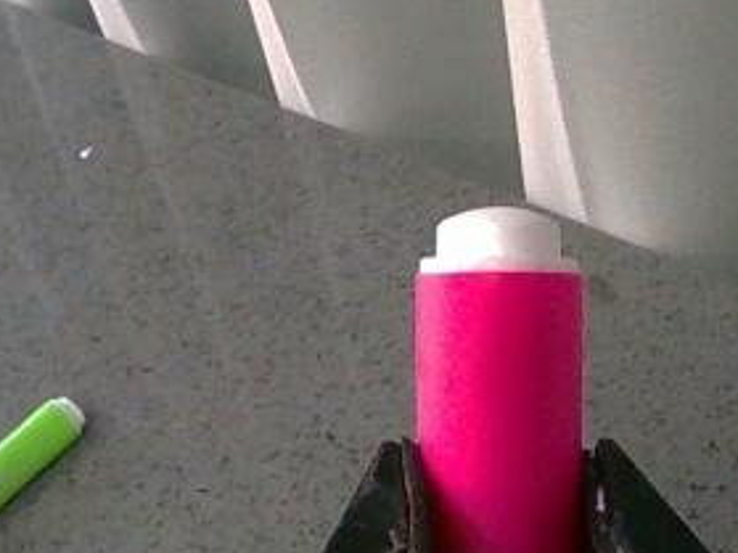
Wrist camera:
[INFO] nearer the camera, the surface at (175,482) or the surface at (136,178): The surface at (175,482).
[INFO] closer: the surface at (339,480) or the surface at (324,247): The surface at (339,480).
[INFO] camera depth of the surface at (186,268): 43.4 centimeters.
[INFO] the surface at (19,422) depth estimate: 38.6 centimeters.
